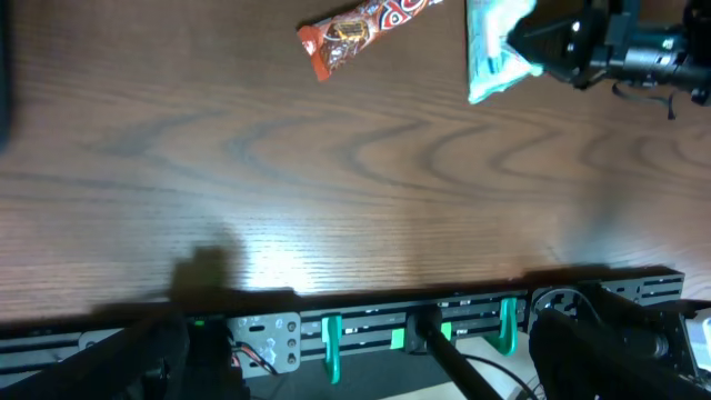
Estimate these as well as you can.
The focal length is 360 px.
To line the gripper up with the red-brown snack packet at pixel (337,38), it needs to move 2.0 cm to the left.
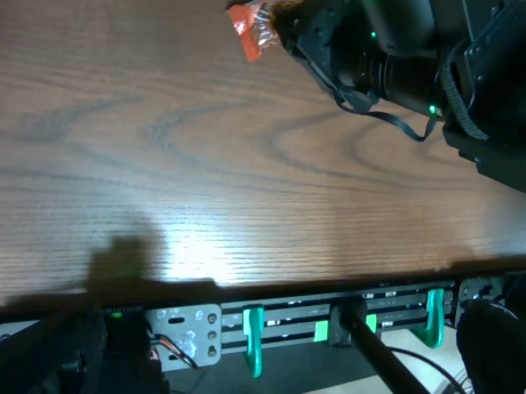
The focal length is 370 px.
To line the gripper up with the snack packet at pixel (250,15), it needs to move 2.9 cm to the left.
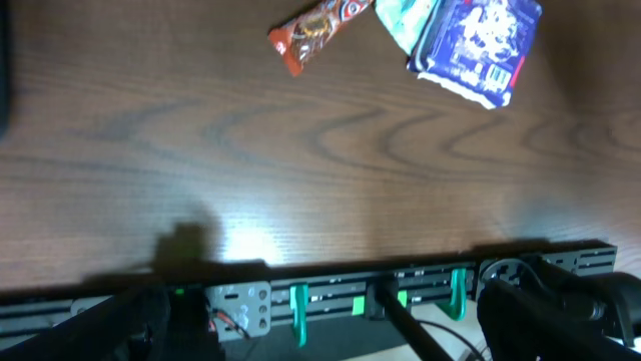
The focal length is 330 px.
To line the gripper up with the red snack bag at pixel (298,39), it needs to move 2.6 cm to the left.
